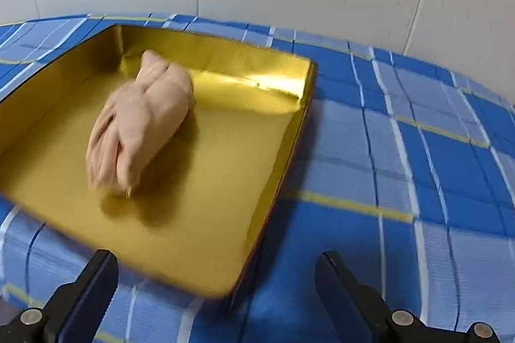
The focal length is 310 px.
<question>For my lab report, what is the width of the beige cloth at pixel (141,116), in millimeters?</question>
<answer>62</answer>
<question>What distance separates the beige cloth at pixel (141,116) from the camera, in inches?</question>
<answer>9.6</answer>
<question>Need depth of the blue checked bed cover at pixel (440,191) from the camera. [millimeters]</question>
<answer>255</answer>
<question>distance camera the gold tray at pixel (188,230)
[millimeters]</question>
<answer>241</answer>
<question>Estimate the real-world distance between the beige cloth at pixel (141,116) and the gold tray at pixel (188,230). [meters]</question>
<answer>0.098</answer>
